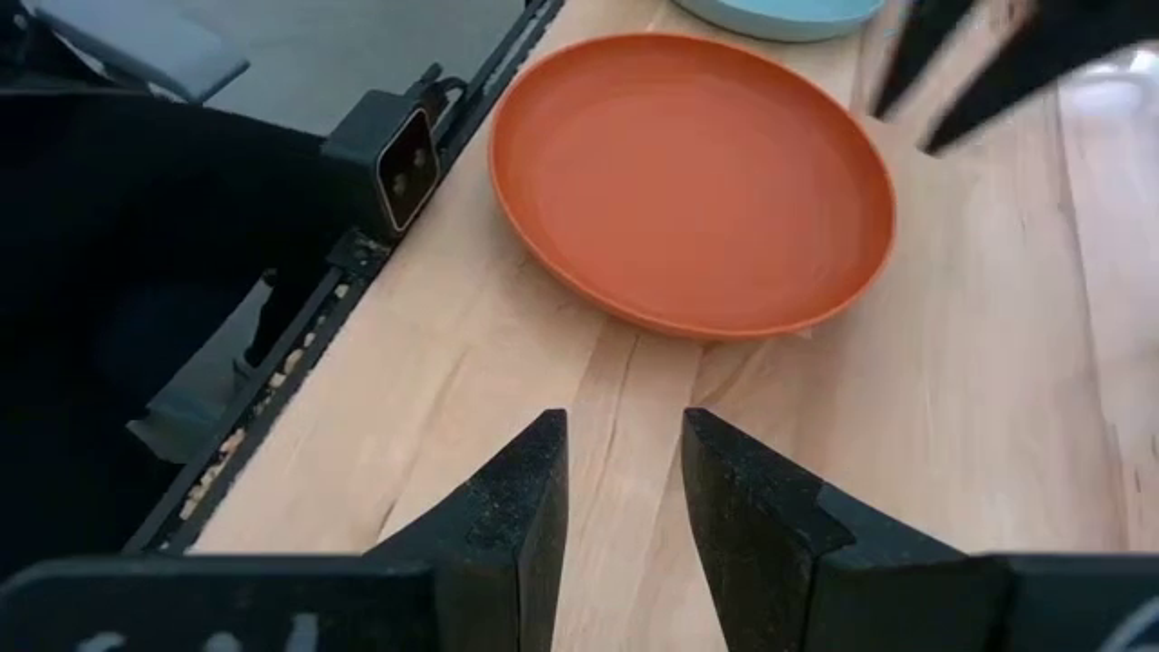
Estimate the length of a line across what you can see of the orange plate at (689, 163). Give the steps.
Physical span ≈ 18.9 cm
Opposite edges: (502, 104), (879, 269)
Span in the image = √((879 - 502)² + (269 - 104)²) = 412 px
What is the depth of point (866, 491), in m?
0.233
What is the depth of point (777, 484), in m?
0.075
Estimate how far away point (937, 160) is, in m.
0.344
